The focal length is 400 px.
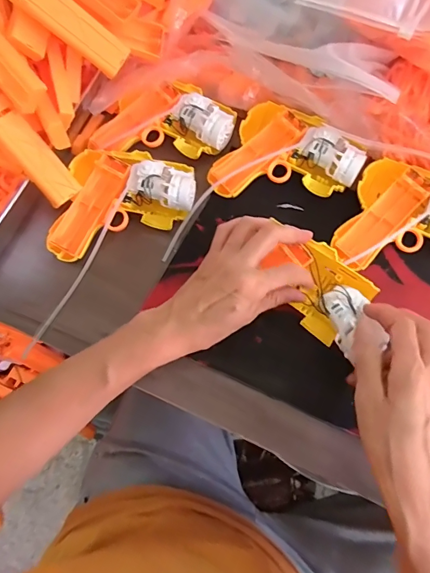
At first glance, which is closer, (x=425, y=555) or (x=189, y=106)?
(x=425, y=555)

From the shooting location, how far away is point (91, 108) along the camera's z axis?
1.478ft

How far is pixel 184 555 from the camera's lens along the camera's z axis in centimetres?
34.0

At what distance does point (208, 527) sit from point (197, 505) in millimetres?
37

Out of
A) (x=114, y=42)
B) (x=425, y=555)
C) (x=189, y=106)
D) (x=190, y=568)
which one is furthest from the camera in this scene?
(x=189, y=106)

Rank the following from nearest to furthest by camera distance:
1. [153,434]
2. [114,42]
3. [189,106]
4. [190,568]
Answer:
[190,568] < [114,42] < [189,106] < [153,434]

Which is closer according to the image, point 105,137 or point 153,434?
point 105,137

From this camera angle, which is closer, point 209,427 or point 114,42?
point 114,42

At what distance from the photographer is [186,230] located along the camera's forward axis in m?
0.417

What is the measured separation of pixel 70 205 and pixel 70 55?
0.486 feet

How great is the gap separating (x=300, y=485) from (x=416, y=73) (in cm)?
50.7

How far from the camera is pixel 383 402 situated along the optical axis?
28.6 cm

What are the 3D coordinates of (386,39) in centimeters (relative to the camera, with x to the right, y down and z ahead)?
(15.8, -22.9, 34.7)

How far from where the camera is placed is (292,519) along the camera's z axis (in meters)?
0.500

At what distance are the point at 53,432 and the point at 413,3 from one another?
45.4 centimetres

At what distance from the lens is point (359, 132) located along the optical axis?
383mm

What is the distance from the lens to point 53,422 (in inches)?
12.65

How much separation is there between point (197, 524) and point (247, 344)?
17.8 cm

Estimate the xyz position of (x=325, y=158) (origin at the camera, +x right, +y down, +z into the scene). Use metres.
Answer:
(0.113, -0.132, 0.394)

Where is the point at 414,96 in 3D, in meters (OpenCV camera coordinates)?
(0.195, -0.186, 0.370)

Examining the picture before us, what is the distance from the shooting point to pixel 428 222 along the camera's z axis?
14.81 inches

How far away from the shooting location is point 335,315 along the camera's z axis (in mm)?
351

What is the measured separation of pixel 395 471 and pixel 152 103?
1.380ft
